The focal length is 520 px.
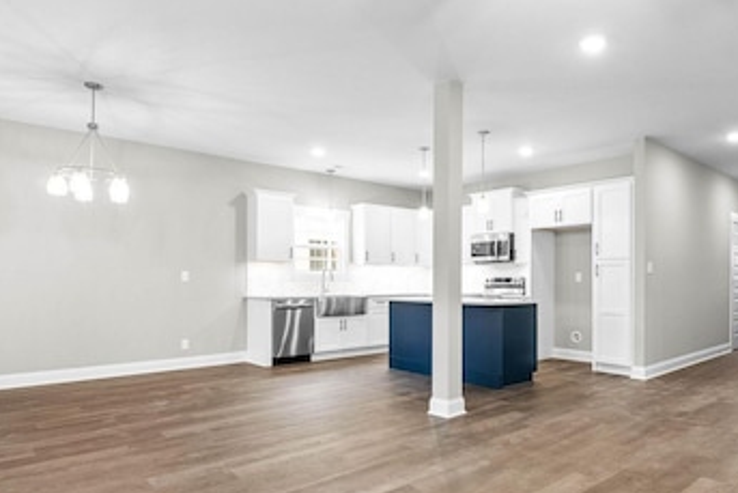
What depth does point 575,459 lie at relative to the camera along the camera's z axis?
306cm

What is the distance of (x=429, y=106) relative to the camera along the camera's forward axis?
16.4ft

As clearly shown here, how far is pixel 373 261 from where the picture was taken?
8289 millimetres

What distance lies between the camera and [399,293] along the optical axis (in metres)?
8.87

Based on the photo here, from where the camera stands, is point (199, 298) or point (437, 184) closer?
point (437, 184)

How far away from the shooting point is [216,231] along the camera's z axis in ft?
23.6

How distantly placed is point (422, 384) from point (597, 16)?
152 inches

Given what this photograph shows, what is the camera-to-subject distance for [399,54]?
3911mm

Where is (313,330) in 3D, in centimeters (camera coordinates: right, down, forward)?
(-72, 120, 723)

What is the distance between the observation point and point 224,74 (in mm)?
4475

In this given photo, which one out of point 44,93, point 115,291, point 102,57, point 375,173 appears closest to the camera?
point 102,57

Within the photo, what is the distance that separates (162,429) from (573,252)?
230 inches

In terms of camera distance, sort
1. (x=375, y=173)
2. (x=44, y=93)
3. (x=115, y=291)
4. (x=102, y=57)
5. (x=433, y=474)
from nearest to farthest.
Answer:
1. (x=433, y=474)
2. (x=102, y=57)
3. (x=44, y=93)
4. (x=115, y=291)
5. (x=375, y=173)

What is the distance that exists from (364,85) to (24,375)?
4.65 m

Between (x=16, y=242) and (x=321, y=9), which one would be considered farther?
(x=16, y=242)

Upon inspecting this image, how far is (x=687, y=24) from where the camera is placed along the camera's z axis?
10.6ft

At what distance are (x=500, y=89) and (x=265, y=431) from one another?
11.2 feet

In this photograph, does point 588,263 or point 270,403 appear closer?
point 270,403

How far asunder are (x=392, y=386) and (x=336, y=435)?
175 centimetres

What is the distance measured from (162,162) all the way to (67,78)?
217 cm

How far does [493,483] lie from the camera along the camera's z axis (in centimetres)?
274

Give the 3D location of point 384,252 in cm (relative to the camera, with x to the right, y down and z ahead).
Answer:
(30, 14, 837)

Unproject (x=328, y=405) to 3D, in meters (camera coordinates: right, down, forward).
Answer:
(-0.33, 1.44, 4.62)
